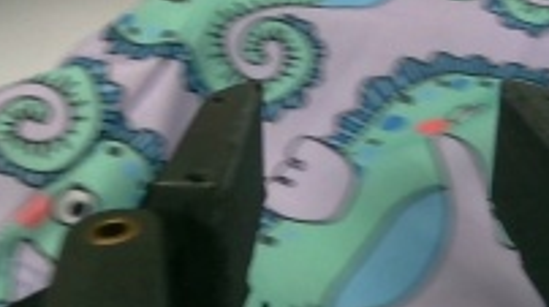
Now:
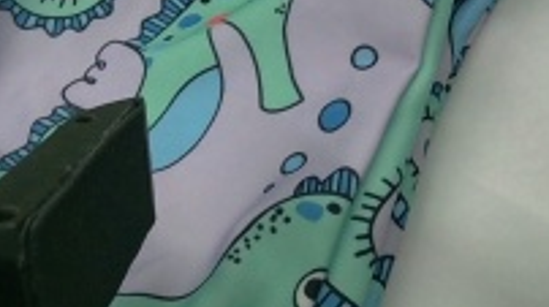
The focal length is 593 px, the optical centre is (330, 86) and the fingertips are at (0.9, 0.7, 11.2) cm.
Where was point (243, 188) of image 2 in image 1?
out of view
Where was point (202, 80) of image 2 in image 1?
[427, 202]
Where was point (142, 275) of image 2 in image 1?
out of view
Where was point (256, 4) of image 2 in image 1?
[476, 114]
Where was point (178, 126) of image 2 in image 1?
[399, 257]
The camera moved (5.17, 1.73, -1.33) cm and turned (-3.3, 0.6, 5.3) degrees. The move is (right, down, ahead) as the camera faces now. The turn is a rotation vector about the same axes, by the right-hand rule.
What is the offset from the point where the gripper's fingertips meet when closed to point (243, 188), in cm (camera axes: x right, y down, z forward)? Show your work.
In image 1: out of view, so can't triangulate
Depth ≈ 12.8 cm
Right of the camera = (x - centre x) * depth / focal length = (243 - 330) * 12.8 / 593 = -1.9 cm
Down from the camera = (y - centre y) * depth / focal length = (188 - 86) * 12.8 / 593 = 2.2 cm
Offset = (right, down, depth) - fingertips = (-1.9, 2.2, 12.8) - (0.9, 0.7, 11.2) = (-2.8, 1.5, 1.6) cm
Between the fingers? no
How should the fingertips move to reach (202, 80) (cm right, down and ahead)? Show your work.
In image 1: (427, 202)
Lens distortion: small
With the camera's turn undone = (427, 202) rotated by (3.3, -0.6, -5.3) degrees = (428, 158)
Shift in x = 428 - 202 = 226 px
Pixels from centre = 428 - 330 = 98 px
Depth = (focal length * move right - pixels from centre * move ahead) / shift = (593 * 5.17 - 98 * (-1.33)) / 226 = (3065.81 - (-130.34)) / 226 = 3196.15 / 226 = 14.1 cm
Right of the camera = (x - centre x) * depth / focal length = (202 - 330) * 14.1 / 593 = -3.0 cm
Down from the camera = (y - centre y) * depth / focal length = (80 - 86) * 14.1 / 593 = -0.1 cm
Offset = (right, down, depth) - fingertips = (-3.0, -0.1, 14.1) - (0.9, 0.7, 11.2) = (-3.9, -0.8, 2.9) cm
Between the fingers? no
